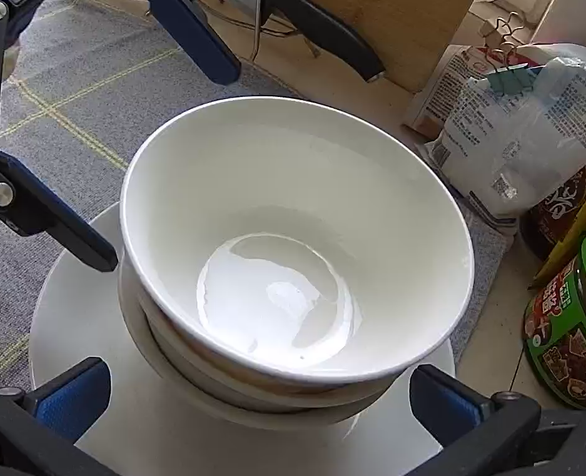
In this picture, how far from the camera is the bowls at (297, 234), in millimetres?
160 millimeters
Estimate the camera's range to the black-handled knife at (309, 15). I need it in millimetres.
338 millimeters
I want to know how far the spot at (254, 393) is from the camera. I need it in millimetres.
110 millimeters
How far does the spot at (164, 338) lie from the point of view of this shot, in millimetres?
118 millimeters
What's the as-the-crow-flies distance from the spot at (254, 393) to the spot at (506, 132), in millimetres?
281 millimeters
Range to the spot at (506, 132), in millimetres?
306 millimeters
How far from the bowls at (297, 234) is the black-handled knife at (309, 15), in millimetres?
249 millimeters
